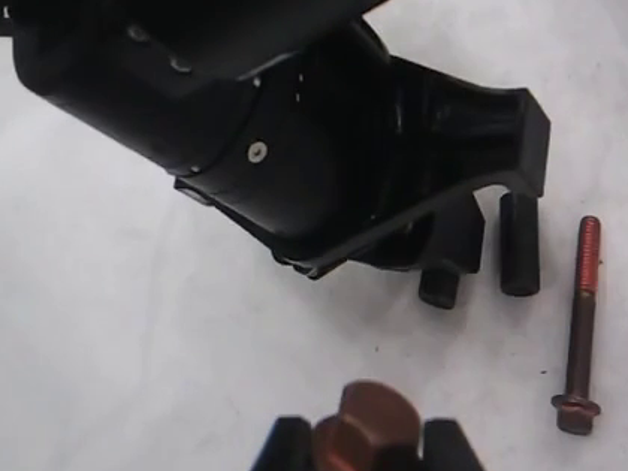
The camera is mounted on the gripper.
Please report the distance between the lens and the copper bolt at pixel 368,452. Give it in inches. approx. 4.2 in
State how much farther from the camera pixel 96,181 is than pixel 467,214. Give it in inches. approx. 2.9 in
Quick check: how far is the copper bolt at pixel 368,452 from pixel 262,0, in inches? approx. 3.2 in
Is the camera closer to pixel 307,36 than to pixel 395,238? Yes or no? yes
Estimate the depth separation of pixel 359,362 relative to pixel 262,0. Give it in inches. approx. 6.2 in
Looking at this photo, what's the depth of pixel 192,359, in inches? approx. 12.4 in
